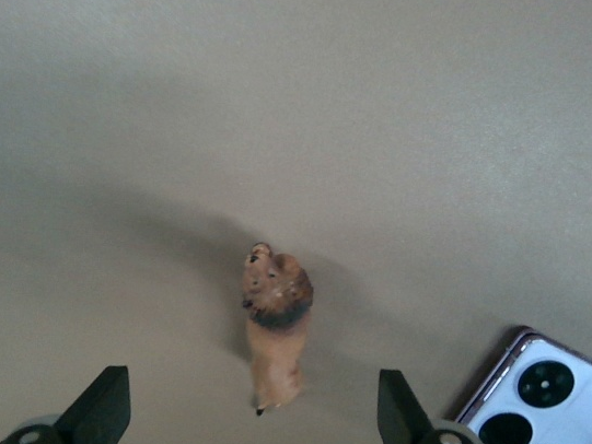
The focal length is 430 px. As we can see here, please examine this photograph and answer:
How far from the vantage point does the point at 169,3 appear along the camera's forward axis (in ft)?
0.715

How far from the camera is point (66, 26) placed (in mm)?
221

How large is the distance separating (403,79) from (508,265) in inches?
4.70

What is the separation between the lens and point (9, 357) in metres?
0.263

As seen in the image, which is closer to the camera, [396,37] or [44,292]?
[396,37]

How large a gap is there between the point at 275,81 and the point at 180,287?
12.9 cm

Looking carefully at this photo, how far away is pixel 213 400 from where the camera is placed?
266 millimetres

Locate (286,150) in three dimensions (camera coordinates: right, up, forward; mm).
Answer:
(-6, 39, 232)

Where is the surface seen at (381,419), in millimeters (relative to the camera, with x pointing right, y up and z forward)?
(30, -69, 146)

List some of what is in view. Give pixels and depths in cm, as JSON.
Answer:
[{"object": "lion statue", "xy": [277, 338], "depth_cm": 19.3}]

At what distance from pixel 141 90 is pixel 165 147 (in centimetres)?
3.2

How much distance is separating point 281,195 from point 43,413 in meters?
0.218

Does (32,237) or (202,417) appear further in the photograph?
(202,417)

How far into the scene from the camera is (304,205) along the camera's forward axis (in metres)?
0.238

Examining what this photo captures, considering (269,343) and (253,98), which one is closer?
(269,343)

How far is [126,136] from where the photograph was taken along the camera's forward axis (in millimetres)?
232

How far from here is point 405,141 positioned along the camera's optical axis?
23.0 cm

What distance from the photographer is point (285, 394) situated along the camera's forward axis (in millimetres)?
209
